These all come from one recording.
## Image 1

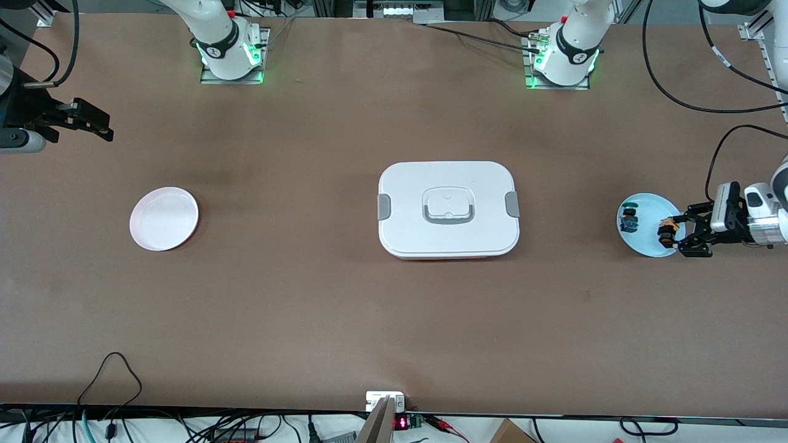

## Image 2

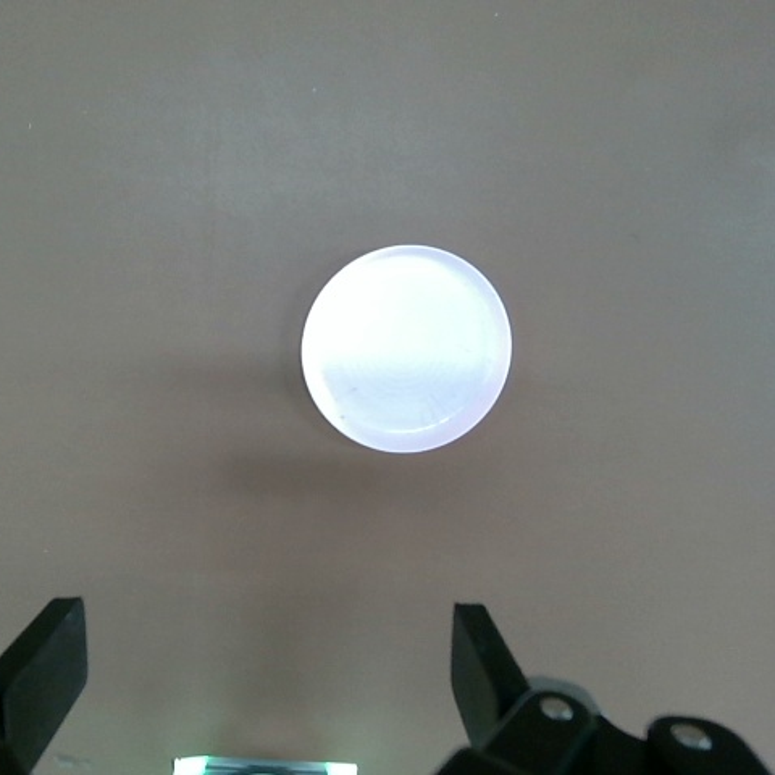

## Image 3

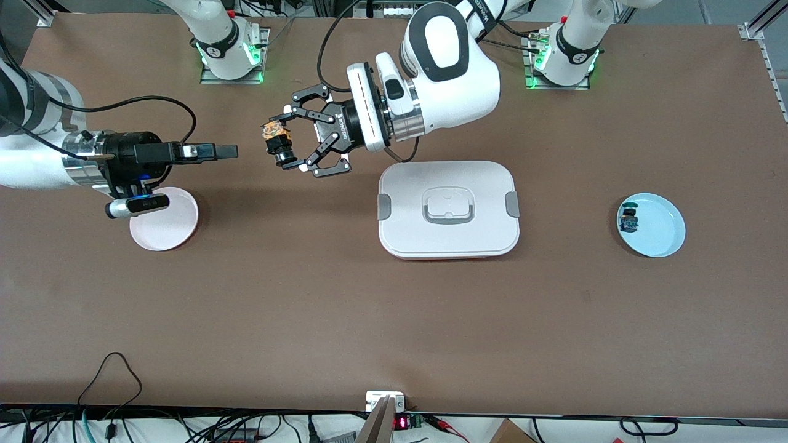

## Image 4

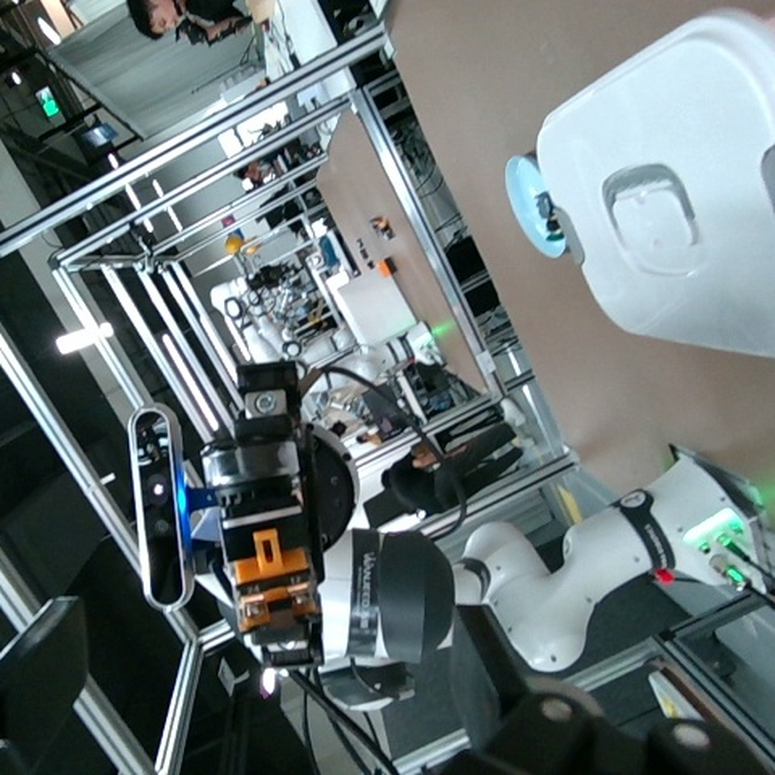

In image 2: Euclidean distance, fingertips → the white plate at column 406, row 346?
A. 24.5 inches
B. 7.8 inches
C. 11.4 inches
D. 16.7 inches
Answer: D
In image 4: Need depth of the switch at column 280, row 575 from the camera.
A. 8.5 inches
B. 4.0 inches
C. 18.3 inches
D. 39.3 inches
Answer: A
